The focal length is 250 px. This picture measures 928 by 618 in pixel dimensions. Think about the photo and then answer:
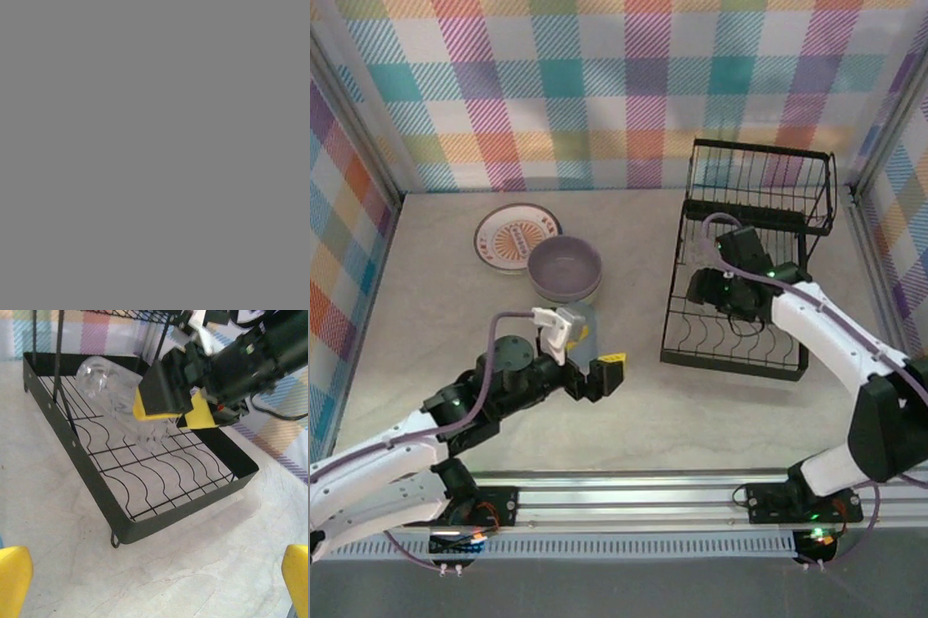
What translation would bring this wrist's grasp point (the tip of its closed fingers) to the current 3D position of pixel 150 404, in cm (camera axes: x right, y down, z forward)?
(-0.5, -9.8, 17.2)

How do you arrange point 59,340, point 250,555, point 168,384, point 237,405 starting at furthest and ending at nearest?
1. point 250,555
2. point 59,340
3. point 237,405
4. point 168,384

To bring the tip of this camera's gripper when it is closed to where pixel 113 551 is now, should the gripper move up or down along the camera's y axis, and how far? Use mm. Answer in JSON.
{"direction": "down", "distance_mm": 77}

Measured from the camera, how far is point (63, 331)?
0.628 metres

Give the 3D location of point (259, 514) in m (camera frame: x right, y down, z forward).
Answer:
(0.195, 0.095, 0.465)

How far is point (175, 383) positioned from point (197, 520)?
237 mm

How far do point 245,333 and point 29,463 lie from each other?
0.333m

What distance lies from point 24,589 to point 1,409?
1.447 ft

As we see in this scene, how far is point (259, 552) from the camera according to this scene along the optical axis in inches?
15.85

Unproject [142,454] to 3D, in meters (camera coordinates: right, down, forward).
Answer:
(-0.022, -0.018, 0.478)

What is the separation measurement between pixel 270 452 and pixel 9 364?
0.695m

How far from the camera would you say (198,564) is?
1.152 ft

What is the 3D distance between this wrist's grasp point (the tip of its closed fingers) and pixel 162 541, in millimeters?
277

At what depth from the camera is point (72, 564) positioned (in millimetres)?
297

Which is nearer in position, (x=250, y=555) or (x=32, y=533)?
(x=32, y=533)

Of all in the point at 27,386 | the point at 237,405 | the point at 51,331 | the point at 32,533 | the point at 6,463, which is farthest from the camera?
the point at 51,331

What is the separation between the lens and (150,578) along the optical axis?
1.035 ft

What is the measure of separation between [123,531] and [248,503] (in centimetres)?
28.1

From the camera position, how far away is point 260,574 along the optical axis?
37.4 centimetres

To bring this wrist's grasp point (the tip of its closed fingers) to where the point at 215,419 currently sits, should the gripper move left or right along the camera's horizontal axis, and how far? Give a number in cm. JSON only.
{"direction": "right", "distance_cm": 7.6}

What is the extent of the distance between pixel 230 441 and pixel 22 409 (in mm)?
392

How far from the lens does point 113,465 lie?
433 millimetres

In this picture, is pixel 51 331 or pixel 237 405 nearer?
pixel 237 405

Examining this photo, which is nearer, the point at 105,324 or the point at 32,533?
the point at 32,533

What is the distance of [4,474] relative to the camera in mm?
353

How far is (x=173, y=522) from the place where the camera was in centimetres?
35.4

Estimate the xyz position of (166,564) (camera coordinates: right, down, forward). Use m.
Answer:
(0.017, 0.135, 0.335)
